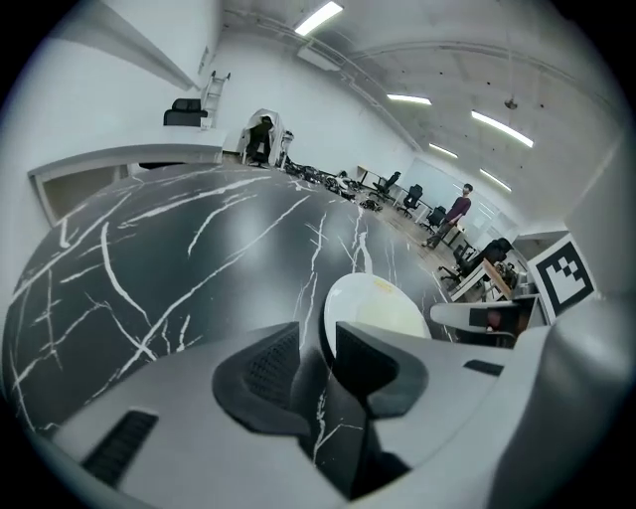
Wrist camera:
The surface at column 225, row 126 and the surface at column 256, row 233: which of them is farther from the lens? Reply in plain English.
The surface at column 225, row 126 is further.
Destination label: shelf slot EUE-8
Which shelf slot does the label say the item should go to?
EUE-8
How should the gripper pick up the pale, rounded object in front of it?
Gently, by its rim.
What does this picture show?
A wide-angle view from a gripper over a dark marble-patterned surface with a pale oval object on it, in a white room with office chairs, desks and a person standing in the background.
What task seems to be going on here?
Probably picking up a plate.
